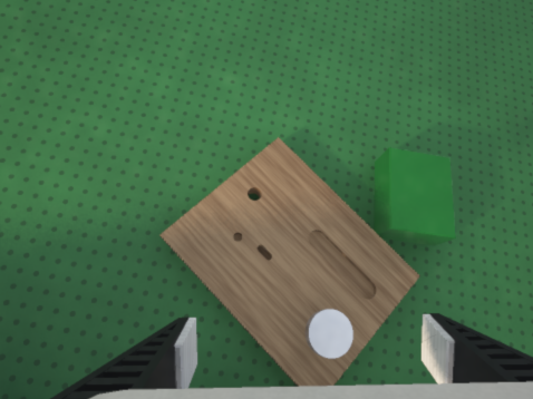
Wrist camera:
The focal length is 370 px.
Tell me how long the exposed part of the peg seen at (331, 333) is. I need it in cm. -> ~0.8 centimeters.
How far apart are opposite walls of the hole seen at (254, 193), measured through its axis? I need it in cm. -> ~0.9 centimeters.
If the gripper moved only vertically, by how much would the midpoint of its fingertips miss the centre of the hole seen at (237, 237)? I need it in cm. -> ~5.6 centimeters.
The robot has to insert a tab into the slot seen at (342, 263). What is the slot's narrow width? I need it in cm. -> ~1.1 centimeters.
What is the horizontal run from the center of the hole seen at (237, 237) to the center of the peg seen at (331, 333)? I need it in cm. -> ~7.4 centimeters.
